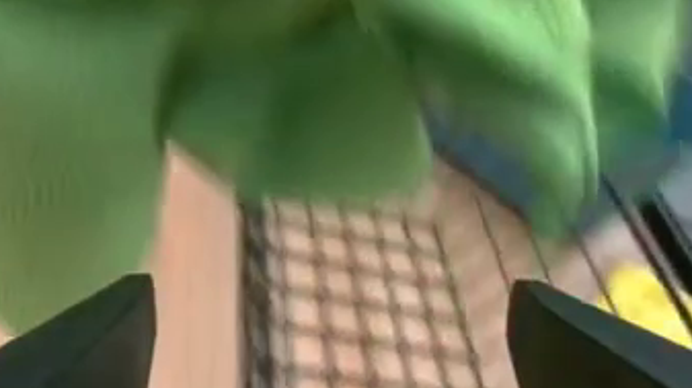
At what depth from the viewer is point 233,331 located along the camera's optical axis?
36.5 centimetres

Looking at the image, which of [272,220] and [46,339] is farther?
[272,220]

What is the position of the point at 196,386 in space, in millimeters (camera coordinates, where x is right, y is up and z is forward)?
(-77, -98, 332)

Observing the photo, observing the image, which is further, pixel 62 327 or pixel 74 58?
pixel 74 58

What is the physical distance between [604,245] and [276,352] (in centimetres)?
33.7

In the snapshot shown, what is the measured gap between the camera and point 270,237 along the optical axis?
1.397 feet

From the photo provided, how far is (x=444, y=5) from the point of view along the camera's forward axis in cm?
10.3

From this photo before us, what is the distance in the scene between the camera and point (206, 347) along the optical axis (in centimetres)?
35.0

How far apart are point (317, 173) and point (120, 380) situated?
53 millimetres

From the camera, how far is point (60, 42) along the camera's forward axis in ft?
0.32

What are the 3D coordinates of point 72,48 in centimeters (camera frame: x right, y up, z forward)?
(-4.3, 2.3, 9.9)

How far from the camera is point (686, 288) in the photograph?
585 millimetres

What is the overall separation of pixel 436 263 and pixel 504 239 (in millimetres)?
80

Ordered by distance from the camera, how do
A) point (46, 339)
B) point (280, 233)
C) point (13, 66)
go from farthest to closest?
point (280, 233)
point (13, 66)
point (46, 339)

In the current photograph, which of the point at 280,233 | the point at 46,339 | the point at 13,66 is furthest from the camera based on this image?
the point at 280,233

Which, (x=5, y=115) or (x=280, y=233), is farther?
(x=280, y=233)

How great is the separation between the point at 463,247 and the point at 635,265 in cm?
17.2

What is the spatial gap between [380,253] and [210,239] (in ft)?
0.40

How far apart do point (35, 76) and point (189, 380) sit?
0.859 feet

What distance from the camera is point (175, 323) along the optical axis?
35.2 centimetres

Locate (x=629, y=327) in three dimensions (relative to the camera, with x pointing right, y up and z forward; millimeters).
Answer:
(36, -17, 89)

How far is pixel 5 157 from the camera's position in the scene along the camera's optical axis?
10.4 cm

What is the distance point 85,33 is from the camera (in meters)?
0.10
